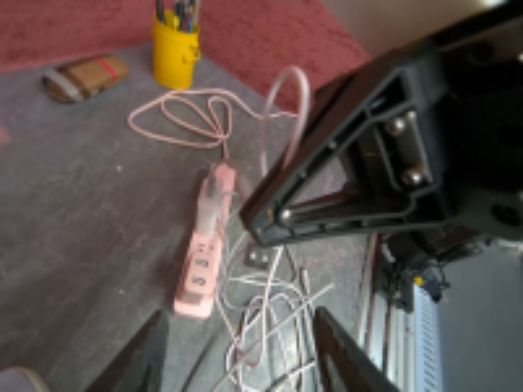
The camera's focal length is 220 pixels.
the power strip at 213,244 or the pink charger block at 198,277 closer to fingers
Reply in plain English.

Pretty sure it's the pink charger block.

